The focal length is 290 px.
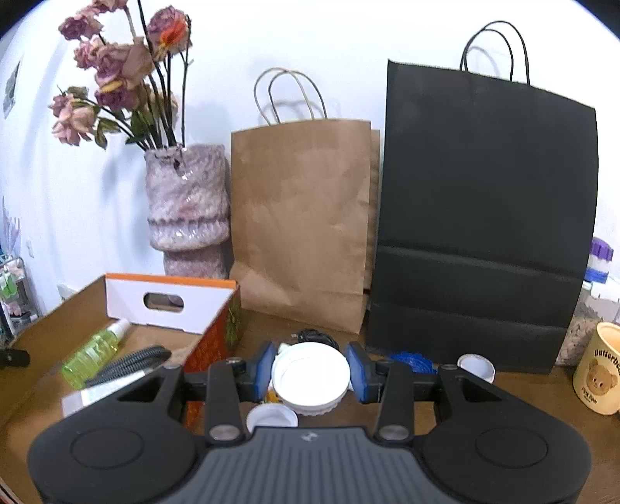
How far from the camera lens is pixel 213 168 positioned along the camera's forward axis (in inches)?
14.27

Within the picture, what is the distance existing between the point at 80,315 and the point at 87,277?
593 millimetres

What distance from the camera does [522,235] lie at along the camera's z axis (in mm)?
236

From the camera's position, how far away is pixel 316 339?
1.075 ft

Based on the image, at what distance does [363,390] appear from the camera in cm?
9.5

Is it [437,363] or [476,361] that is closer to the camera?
[476,361]

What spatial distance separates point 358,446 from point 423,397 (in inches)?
1.80

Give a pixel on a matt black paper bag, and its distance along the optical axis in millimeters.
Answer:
(484, 217), 247 millimeters

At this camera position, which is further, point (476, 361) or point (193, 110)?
point (193, 110)

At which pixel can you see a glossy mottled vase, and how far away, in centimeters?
[186, 209], 35.3 centimeters

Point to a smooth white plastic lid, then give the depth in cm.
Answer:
(310,378), 12.0 cm

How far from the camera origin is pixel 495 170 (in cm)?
22.9

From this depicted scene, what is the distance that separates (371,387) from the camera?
0.303 ft

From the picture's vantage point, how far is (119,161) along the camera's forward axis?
518 mm

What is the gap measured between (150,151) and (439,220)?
0.372 m

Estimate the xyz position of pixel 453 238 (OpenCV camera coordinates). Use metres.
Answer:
(0.143, -0.042, 0.264)

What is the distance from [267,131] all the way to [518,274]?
35.2 centimetres

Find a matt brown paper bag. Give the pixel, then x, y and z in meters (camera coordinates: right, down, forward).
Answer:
[302, 225], at (-0.012, -0.069, 0.355)

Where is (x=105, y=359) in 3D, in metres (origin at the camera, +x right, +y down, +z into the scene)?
(-0.240, 0.092, 0.263)

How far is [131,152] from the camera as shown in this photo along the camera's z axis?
49.7cm

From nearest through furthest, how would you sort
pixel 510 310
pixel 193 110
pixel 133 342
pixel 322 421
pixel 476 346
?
1. pixel 322 421
2. pixel 510 310
3. pixel 476 346
4. pixel 133 342
5. pixel 193 110
